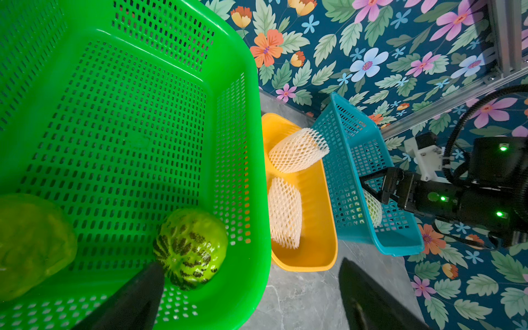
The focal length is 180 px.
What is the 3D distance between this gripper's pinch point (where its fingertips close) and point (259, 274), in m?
0.09

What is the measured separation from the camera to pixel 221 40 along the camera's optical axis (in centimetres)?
29.7

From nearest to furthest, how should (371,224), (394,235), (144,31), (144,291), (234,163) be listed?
(144,291)
(234,163)
(144,31)
(371,224)
(394,235)

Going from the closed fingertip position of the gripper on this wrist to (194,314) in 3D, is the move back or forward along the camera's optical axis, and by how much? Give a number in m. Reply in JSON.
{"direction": "forward", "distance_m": 0.051}

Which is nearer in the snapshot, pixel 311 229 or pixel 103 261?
pixel 103 261

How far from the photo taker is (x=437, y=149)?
0.33 meters

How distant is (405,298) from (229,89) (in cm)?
69.7

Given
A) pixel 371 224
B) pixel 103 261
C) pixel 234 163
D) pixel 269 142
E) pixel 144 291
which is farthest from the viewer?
pixel 269 142

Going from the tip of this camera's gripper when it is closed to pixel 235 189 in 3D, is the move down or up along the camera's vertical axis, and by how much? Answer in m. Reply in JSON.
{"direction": "up", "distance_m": 0.022}

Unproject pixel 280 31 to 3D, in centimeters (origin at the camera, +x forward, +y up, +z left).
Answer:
(37.6, 25.7, -5.2)

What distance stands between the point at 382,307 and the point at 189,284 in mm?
156

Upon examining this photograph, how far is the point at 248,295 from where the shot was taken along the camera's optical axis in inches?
6.44

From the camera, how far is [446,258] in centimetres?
56.7

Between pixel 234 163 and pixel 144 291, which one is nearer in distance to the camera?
pixel 144 291

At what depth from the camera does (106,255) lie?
184 mm

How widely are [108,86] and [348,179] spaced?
0.42 meters

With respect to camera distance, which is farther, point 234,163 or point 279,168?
point 279,168

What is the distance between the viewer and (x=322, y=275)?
356 mm

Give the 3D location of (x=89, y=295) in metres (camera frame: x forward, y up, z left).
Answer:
(0.161, -0.106, 0.145)

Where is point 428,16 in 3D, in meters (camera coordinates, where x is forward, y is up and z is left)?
(0.371, 0.282, -0.350)

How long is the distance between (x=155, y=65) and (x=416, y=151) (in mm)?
493

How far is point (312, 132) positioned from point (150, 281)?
1.030 ft

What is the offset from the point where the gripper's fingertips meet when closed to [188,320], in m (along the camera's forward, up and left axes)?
(0.042, -0.057, 0.050)

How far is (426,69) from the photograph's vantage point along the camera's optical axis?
1.585ft

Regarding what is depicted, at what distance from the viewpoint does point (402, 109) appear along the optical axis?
617 millimetres

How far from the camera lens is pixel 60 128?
0.20 metres

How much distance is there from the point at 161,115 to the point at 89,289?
0.20 meters
